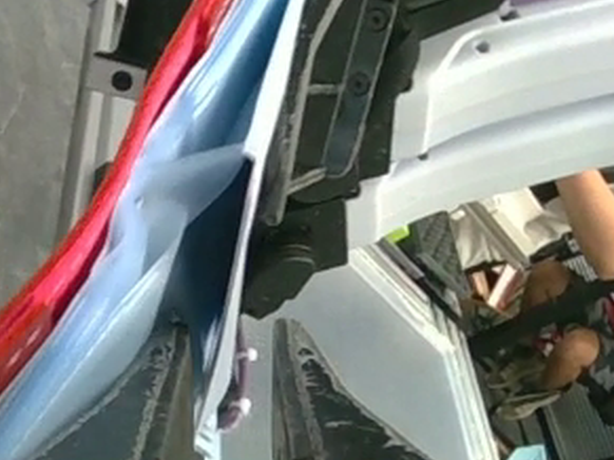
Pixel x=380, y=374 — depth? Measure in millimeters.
796mm
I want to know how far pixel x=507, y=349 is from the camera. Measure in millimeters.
3833mm
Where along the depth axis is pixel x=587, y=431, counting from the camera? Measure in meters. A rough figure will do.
4.11m
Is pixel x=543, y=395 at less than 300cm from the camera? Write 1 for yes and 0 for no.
0
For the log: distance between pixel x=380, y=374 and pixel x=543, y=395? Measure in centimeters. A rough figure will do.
311cm
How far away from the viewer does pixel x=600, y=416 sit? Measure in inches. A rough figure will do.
150in
